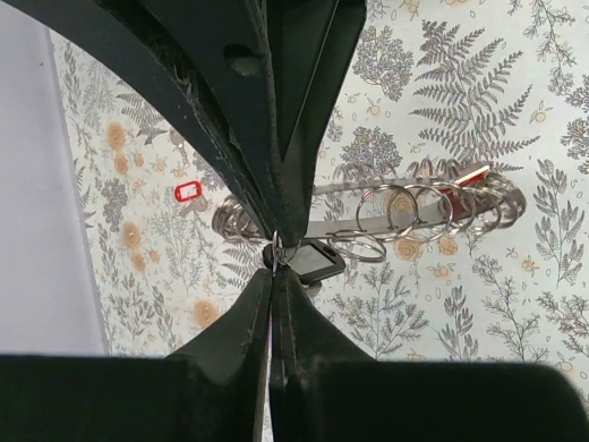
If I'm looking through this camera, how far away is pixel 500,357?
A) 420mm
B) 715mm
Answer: A
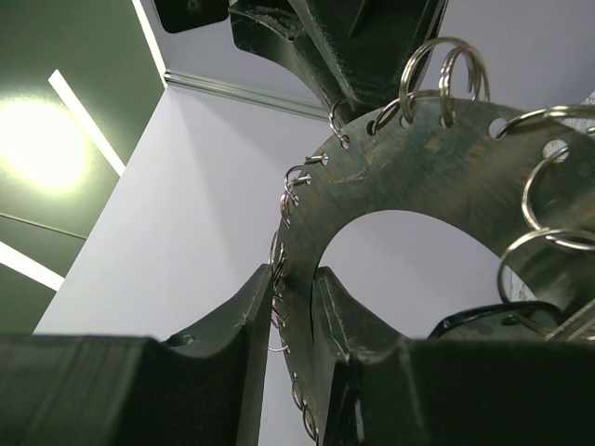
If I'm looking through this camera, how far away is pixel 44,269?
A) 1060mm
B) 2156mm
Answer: B
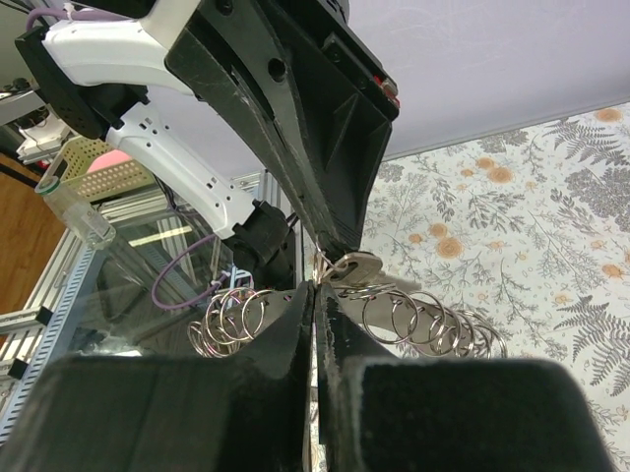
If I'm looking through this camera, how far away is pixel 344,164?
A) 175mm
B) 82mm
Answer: A
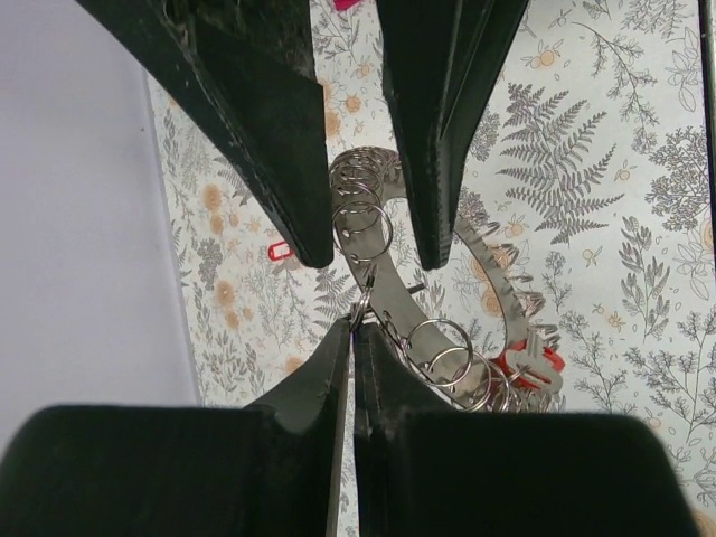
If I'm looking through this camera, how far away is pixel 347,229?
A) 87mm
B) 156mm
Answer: B
